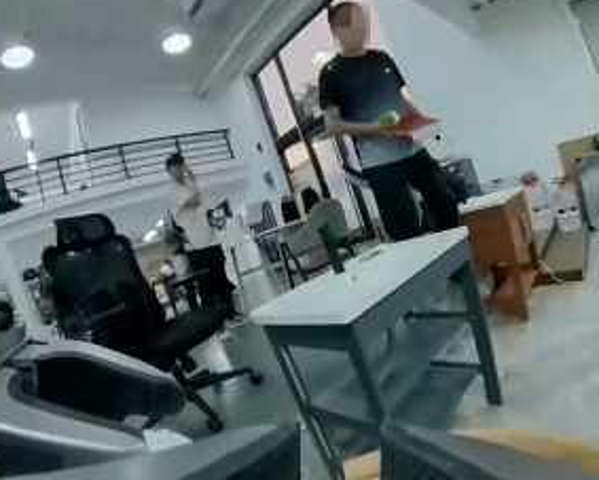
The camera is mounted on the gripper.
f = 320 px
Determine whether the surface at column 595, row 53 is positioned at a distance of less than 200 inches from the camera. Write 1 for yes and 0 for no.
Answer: 1
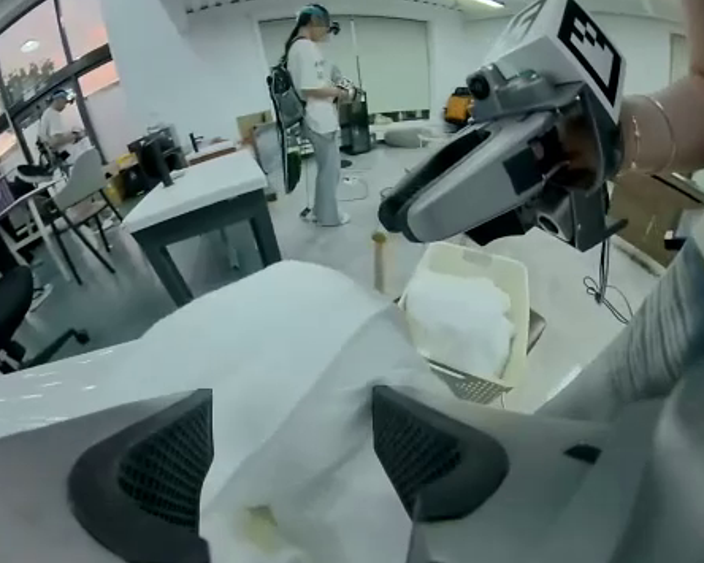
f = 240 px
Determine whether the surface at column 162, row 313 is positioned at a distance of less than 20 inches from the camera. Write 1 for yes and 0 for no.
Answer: 0
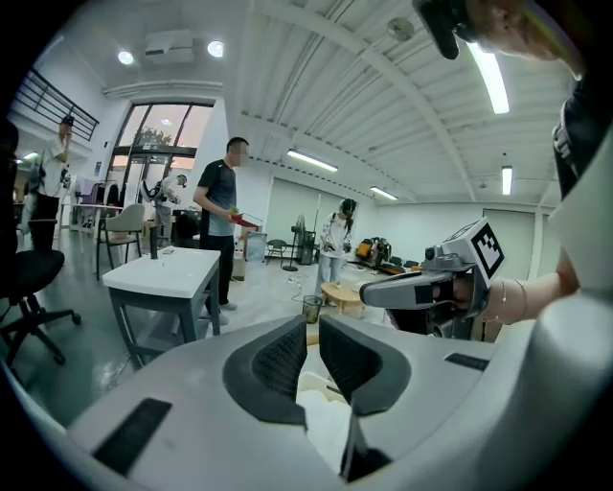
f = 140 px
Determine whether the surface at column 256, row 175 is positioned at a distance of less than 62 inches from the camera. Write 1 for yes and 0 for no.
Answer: 0
